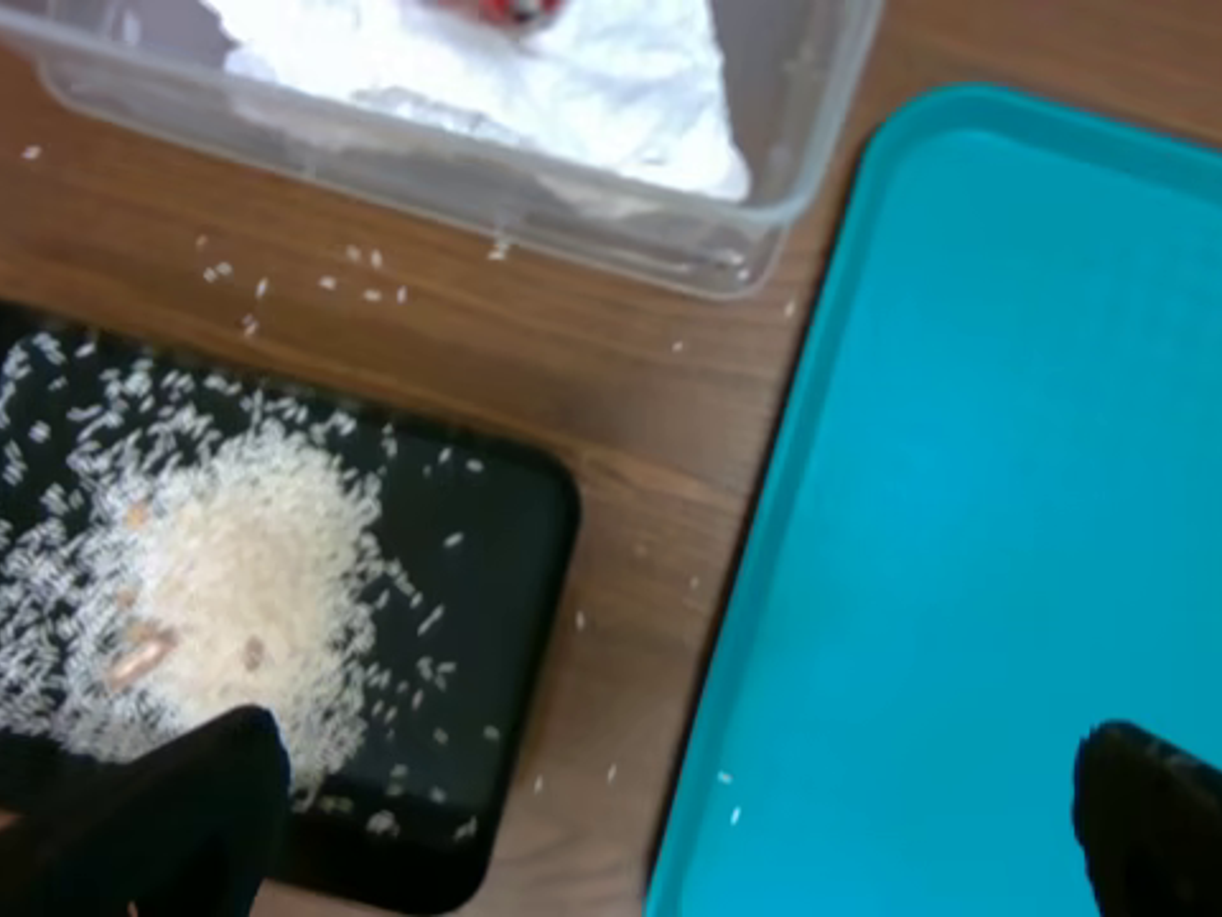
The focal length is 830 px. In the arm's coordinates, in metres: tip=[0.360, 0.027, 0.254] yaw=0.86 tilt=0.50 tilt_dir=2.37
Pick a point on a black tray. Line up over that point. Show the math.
Black tray: pixel (413, 874)
Where the gripper would land: (661, 562)
Gap right in the picture: about -0.100 m
Gap up in the picture: about -0.129 m
Picture right, in the arm's axes = (cos(yaw), sin(yaw)) = (cos(0.86), sin(0.86)) = (0.652, 0.758)
Picture up, in the arm's axes = (-sin(yaw), cos(yaw)) = (-0.758, 0.652)
Move = gap right * picture right + gap up * picture up = -0.100 * (0.652, 0.758) + (-0.129) * (-0.758, 0.652) = (0.033, -0.160) m
New position = tip + move = (0.360, 0.027) + (0.033, -0.160) = (0.393, -0.133) m
Distance to move = sqrt(0.033^2 + (-0.160)^2) = 0.163 m
Lined up already (within 0.02 m)? 0.163 >= 0.02, so no
